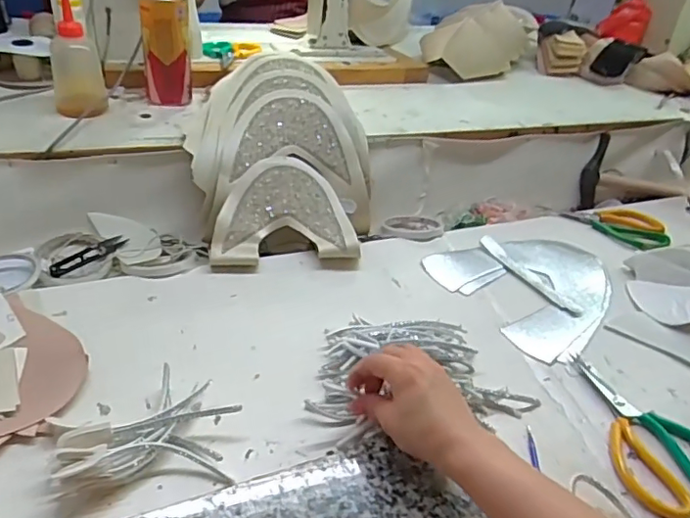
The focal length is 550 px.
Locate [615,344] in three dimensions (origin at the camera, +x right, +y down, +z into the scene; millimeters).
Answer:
(322, 102, 667)

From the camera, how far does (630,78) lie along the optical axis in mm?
1128

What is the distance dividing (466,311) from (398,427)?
0.269m

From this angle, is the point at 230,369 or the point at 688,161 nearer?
the point at 230,369

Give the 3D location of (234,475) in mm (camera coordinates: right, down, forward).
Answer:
(-96, 188, 472)

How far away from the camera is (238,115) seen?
74.5 centimetres

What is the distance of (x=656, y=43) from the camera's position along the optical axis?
1250 millimetres

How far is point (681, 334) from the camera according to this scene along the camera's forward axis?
2.257 feet

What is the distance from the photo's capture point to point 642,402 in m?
0.601

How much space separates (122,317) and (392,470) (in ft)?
1.106

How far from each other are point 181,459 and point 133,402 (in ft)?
0.280

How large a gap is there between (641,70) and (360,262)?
0.778 metres

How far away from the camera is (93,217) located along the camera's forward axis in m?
0.716

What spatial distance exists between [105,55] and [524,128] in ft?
2.185

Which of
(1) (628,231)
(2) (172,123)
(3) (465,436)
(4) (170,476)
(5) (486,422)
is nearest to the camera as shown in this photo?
(3) (465,436)

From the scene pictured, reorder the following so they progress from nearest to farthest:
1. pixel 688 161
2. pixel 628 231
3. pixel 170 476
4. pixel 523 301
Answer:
pixel 170 476
pixel 523 301
pixel 628 231
pixel 688 161

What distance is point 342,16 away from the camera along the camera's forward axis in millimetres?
1020

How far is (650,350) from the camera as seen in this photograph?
67.2cm

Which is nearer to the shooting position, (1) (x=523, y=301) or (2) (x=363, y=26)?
(1) (x=523, y=301)

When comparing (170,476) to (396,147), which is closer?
(170,476)

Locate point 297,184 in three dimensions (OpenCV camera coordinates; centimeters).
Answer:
(-6.4, -9.8, 73.6)

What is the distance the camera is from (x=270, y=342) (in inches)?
23.59

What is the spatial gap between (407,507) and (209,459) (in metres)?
0.172
